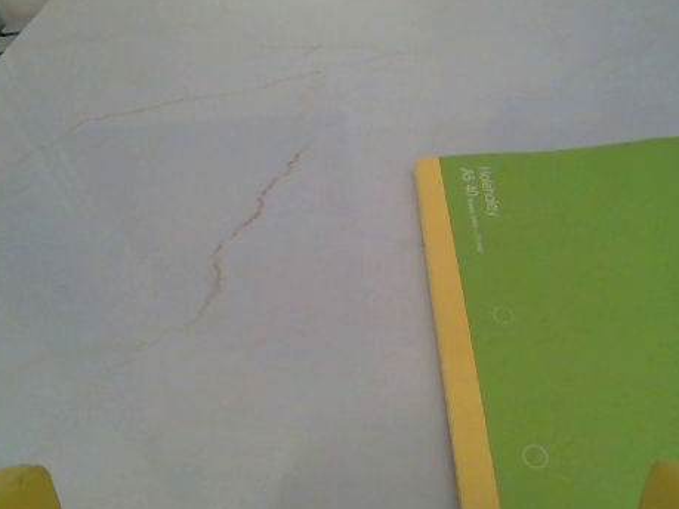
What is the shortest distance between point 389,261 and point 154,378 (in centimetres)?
8.9

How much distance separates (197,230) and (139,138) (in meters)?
0.08

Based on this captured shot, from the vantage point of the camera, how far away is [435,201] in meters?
0.22

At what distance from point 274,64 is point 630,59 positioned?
17.7 cm

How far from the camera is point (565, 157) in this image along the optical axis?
234 millimetres

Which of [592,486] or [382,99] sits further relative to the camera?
[382,99]

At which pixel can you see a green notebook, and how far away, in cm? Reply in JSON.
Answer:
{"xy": [633, 354], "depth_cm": 17.0}

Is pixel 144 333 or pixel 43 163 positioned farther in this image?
pixel 43 163

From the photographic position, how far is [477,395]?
166mm

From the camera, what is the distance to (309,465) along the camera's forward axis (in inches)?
6.30

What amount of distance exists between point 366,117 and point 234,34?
123mm

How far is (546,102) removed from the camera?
26.2cm

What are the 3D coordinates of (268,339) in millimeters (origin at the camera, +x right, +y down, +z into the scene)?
(-23, 28, 192)

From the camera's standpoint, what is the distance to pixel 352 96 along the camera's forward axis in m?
0.28

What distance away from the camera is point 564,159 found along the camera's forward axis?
0.764ft

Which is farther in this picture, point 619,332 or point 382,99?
point 382,99

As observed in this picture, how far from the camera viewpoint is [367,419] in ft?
0.55

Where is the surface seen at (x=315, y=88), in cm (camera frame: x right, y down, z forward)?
(-1.2, -8.3, 29.3)
